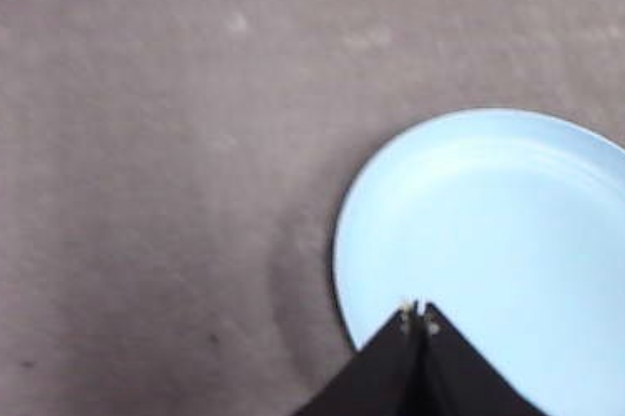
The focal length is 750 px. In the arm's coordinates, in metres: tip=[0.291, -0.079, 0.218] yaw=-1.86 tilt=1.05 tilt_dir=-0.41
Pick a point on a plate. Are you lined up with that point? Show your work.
Plate: at (562, 257)
Spot straight below the gripper: below the image
Offset right in the image ≈ 0.118 m
Offset up in the image ≈ 0.153 m
Image right, in the arm's axes = (cos(yaw), sin(yaw)) = (cos(-1.86), sin(-1.86)) = (-0.285, -0.958)
Image up, in the arm's axes = (-sin(yaw), cos(yaw)) = (0.958, -0.285)
Move = offset right · image right + offset up · image up = 0.118 · (-0.285, -0.958) + 0.153 · (0.958, -0.285) = (0.113, -0.157) m
New position = tip + move = (0.291, -0.079) + (0.113, -0.157) = (0.404, -0.236) m
Distance to move = √(0.113² + (-0.157)²) = 0.193 m
Lined up (within 0.02 m)? 0.193 ≥ 0.02, so no
